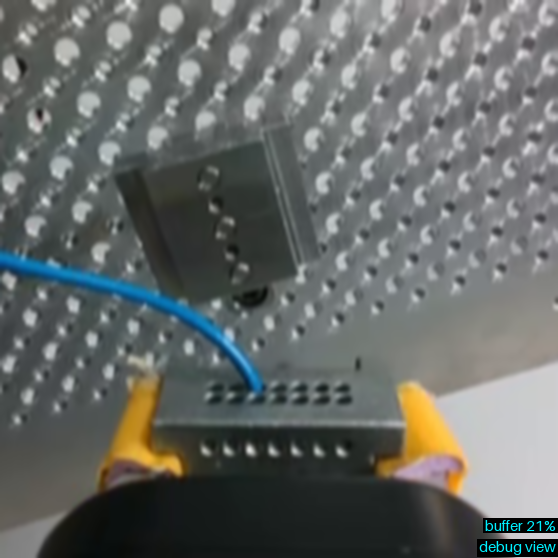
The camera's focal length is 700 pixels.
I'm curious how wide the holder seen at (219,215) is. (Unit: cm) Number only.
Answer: 4.3
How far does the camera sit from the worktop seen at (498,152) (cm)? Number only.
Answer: 30.0
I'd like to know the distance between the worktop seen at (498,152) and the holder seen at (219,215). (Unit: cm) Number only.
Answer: 17.2
